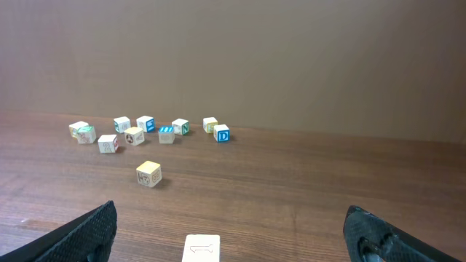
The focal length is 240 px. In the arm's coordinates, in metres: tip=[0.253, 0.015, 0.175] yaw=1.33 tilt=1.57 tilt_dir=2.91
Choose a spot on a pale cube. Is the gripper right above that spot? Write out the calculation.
Pale cube: pixel (149, 169)
Spot straight below the gripper: below the image
Gap right in the image ≈ -0.133 m
Gap up in the image ≈ 0.258 m
Image right, in the arm's axes = (cos(yaw), sin(yaw)) = (cos(1.33), sin(1.33)) = (0.238, 0.971)
Image up, in the arm's axes = (-sin(yaw), cos(yaw)) = (-0.971, 0.238)
Move = gap right · image right + gap up · image up = -0.133 · (0.238, 0.971) + 0.258 · (-0.971, 0.238) = (-0.282, -0.068) m
Goal = tip + move = (0.253, 0.015) + (-0.282, -0.068) = (-0.029, -0.053) m
Length of the move = √((-0.282)² + (-0.068)²) = 0.290 m
Lined up (within 0.02 m)? 0.290 ≥ 0.02, so no
